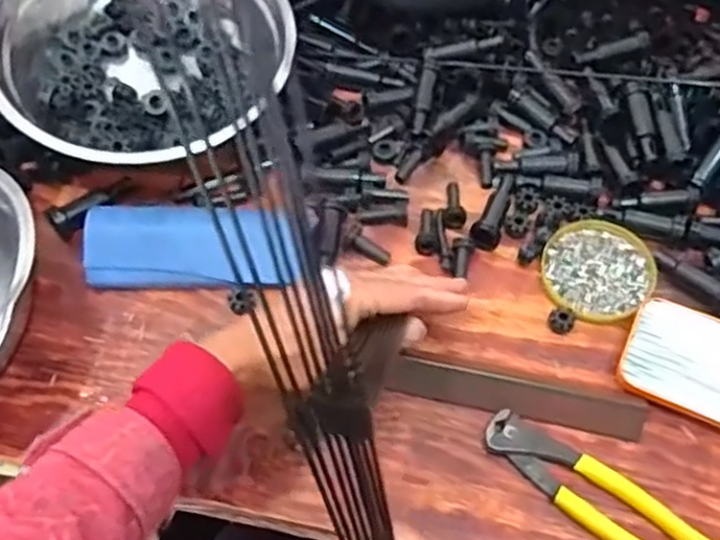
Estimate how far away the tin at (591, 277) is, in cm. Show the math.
Opposite edges: (540, 271), (658, 271)
Actual span ≈ 8.9 cm
Span in the image = 658 − 540 = 118 px
Focal length ≈ 750 px
Depth = focal length × actual span / span in the image = 750 × 8.9 / 118 = 56.6 cm
